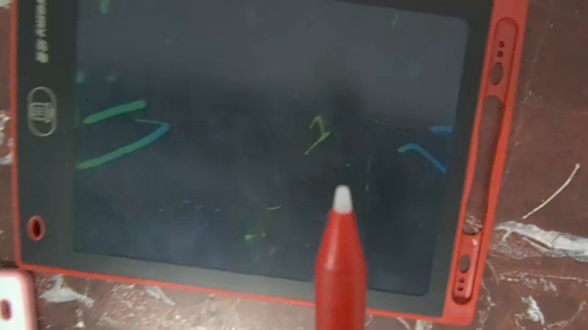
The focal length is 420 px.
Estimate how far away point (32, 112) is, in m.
0.19
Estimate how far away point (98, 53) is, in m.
0.19
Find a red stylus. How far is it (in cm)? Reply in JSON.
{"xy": [340, 277], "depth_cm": 8.3}
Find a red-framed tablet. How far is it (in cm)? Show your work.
Position in the image: (221, 85)
Opposite edges: (12, 96), (504, 161)
Size in the image = √((504 - 12)² + (161 - 96)²) = 496 px
Real size ≈ 22.6 cm
Depth = focal length × real size / size in the image = 420 × 22.6 / 496 = 19.1 cm
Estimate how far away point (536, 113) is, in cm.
19.0
